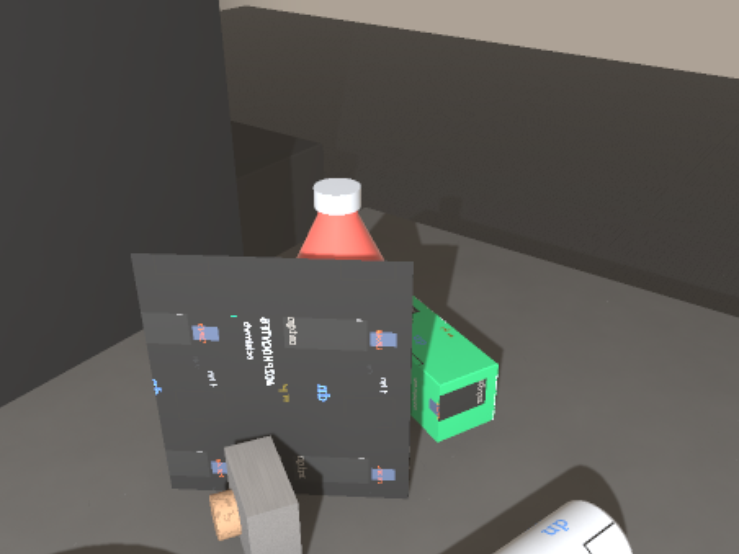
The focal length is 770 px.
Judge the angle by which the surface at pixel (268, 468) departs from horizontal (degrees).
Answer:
0°.
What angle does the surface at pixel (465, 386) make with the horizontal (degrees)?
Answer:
89°.
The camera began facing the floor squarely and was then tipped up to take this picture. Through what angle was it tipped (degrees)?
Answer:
61°.
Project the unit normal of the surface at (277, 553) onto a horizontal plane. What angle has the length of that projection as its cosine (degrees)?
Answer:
0°.
